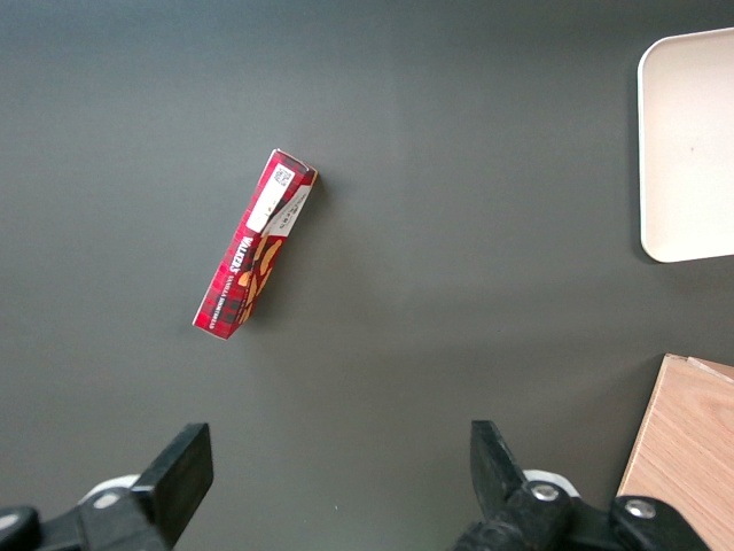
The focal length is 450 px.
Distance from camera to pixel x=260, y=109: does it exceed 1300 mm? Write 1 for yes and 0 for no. 0
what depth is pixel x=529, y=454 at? 622 mm.
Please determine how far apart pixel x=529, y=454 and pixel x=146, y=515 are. 622 mm.
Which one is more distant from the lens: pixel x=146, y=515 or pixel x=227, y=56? Pixel x=227, y=56.
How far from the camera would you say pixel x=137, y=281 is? 562 mm.
